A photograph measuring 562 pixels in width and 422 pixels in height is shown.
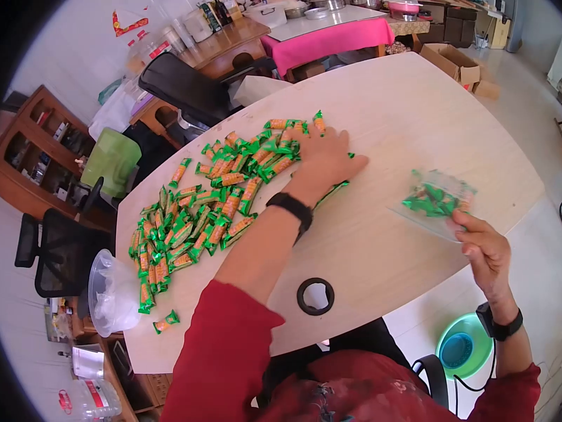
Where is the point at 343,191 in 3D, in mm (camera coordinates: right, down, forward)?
(108, -34, 362)

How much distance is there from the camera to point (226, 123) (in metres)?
0.563

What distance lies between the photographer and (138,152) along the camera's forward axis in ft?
4.353

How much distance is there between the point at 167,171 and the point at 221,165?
26.6 cm

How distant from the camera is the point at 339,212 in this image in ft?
1.155

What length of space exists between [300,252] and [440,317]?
0.832m

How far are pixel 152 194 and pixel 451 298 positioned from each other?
118.0cm

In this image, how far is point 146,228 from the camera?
0.479 m

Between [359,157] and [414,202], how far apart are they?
0.447 feet

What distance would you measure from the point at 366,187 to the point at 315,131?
0.485 feet

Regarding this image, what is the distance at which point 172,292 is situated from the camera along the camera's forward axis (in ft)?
1.385

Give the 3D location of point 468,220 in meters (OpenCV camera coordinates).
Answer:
(0.232, 0.009, 0.193)

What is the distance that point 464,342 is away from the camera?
0.576 meters

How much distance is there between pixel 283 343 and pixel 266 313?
14.0 cm

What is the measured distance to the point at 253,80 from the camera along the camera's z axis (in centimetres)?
84.0

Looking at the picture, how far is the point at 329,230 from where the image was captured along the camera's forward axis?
0.345 meters

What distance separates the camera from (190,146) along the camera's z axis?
58.8 centimetres

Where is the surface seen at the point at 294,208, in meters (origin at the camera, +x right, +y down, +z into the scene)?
(0.018, -0.004, 0.279)

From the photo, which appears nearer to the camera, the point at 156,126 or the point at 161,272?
the point at 161,272
